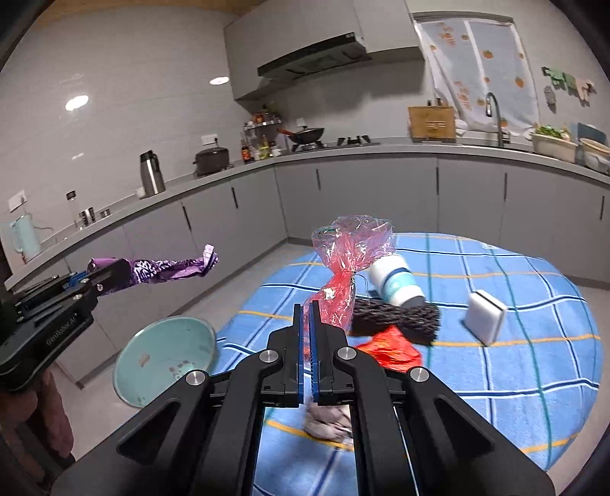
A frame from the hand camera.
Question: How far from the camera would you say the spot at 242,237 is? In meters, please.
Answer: 1.69

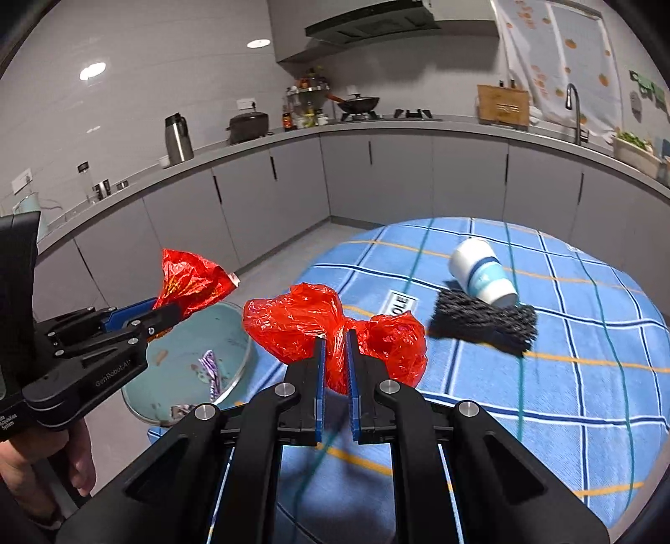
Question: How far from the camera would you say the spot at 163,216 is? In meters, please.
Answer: 1.02

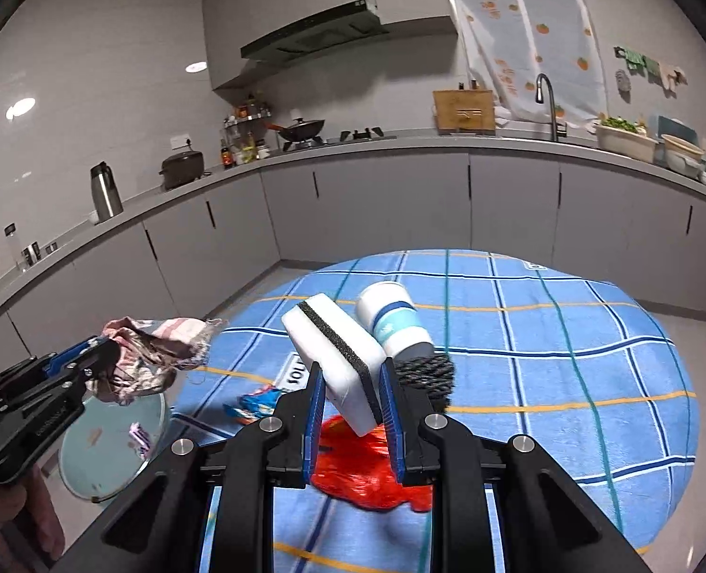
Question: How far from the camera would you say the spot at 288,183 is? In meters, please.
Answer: 1.65

